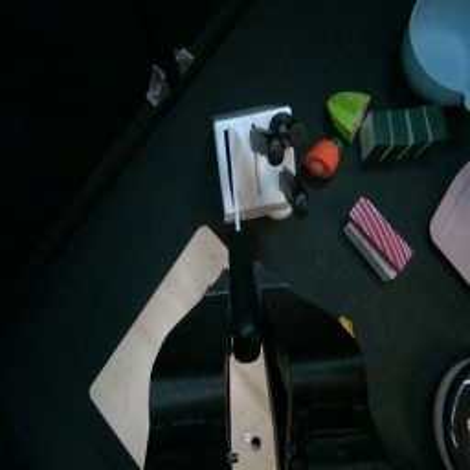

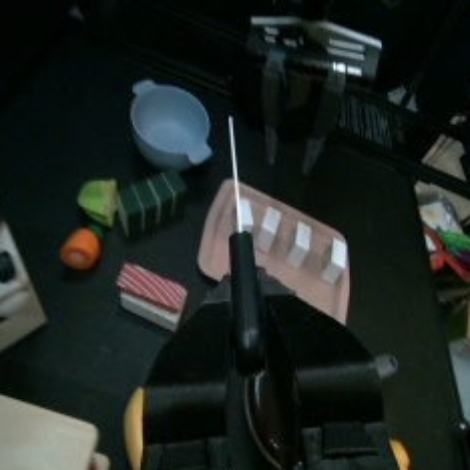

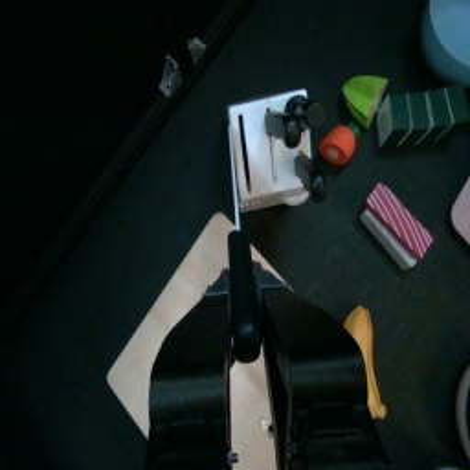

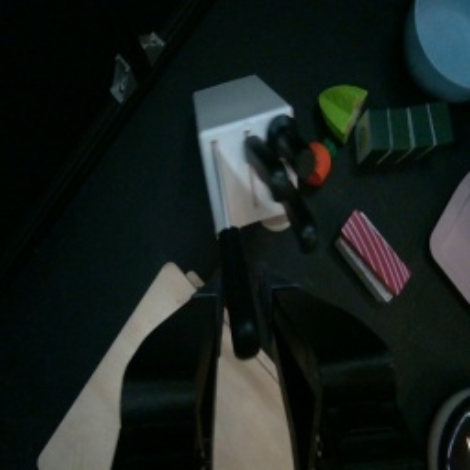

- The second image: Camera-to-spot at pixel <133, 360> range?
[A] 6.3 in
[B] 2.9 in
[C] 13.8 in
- [C]
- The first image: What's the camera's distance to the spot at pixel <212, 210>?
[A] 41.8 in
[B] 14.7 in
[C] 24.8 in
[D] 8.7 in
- [B]
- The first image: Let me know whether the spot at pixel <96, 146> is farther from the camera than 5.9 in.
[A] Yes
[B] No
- [A]
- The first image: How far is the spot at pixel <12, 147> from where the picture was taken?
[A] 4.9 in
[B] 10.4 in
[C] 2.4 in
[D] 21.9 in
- [B]
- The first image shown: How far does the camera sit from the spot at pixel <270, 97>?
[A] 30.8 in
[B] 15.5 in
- [B]
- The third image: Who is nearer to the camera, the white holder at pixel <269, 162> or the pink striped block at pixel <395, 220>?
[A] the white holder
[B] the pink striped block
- [A]
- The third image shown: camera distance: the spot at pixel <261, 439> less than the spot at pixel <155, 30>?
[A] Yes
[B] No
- [A]
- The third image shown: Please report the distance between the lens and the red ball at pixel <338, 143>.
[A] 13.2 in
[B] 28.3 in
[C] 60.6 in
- [A]
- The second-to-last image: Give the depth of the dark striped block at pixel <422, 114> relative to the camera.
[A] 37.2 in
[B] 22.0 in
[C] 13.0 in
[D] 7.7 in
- [C]
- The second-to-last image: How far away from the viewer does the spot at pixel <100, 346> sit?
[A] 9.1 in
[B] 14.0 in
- [B]
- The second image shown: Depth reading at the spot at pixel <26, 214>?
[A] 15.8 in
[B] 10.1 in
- [A]
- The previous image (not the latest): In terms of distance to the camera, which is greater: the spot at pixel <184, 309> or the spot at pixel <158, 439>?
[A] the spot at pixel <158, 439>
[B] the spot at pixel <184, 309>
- [B]
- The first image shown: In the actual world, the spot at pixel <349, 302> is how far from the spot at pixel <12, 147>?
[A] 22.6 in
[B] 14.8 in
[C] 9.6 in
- [B]
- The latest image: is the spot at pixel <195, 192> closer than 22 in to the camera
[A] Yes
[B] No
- [A]
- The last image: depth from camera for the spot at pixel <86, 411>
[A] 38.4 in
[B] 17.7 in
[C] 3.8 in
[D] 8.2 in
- [D]
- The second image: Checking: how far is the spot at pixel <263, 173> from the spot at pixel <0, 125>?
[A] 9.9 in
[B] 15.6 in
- [B]
